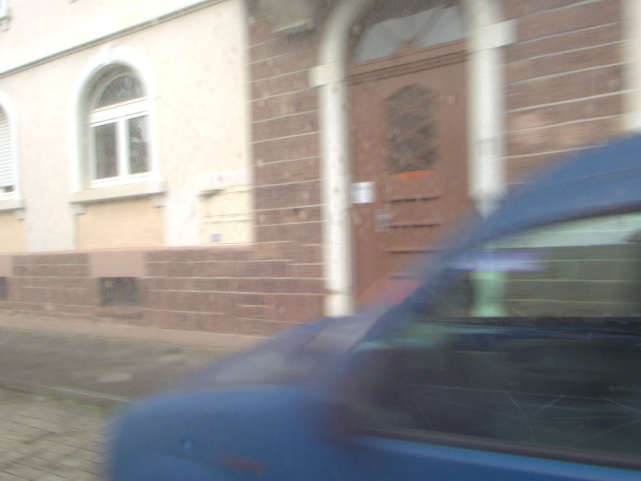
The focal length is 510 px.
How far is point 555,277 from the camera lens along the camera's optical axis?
4.04ft

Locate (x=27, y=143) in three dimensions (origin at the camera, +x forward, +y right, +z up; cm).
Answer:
(779, -469, 149)

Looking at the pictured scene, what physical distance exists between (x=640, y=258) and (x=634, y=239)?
48 mm

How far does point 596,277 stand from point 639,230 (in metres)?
0.14

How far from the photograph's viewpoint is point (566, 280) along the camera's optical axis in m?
1.26

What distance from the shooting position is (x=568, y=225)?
1.22 metres

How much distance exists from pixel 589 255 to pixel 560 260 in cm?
7

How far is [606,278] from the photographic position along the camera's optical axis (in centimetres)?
121

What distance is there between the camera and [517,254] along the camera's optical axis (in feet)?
3.66

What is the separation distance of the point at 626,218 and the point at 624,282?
156 millimetres

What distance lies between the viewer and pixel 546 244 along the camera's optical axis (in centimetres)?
125

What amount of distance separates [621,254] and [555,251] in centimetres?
12

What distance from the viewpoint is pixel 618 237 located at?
4.06ft

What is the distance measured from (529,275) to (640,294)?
0.33 m

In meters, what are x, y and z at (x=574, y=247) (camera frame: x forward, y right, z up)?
(1.26, 0.58, -0.02)

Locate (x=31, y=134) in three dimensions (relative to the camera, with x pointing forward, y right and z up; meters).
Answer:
(7.78, -4.62, 1.62)

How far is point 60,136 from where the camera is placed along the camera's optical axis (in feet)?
24.5

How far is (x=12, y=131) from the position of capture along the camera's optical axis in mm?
8018
